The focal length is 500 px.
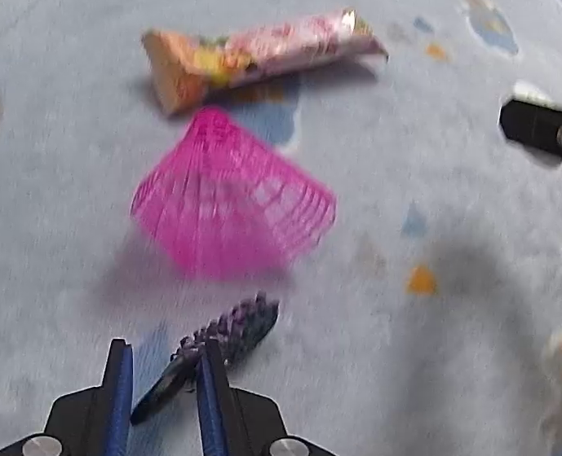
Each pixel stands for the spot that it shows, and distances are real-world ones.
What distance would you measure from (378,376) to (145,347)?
0.09 metres

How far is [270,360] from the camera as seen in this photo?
6.89 inches

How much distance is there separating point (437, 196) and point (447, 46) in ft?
0.45

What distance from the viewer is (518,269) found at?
0.23 metres

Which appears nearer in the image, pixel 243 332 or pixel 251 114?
pixel 243 332

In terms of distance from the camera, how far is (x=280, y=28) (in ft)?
0.80

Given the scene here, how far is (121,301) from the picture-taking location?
0.17 metres

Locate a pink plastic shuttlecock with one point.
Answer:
(234, 205)

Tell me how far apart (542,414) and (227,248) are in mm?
161

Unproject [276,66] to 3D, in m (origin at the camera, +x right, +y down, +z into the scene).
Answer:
(0.000, -0.077, 0.231)

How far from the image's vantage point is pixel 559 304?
228 mm

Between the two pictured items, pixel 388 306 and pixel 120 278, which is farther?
pixel 388 306

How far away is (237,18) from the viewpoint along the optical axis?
0.27 metres

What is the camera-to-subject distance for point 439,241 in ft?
0.74

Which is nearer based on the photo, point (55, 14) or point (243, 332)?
point (243, 332)

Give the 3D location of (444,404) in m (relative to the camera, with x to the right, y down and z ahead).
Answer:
(0.068, 0.068, 0.184)

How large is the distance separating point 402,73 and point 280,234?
0.14 m

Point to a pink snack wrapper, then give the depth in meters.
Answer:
[258, 62], 0.224 meters

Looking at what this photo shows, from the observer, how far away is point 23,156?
18.9 cm
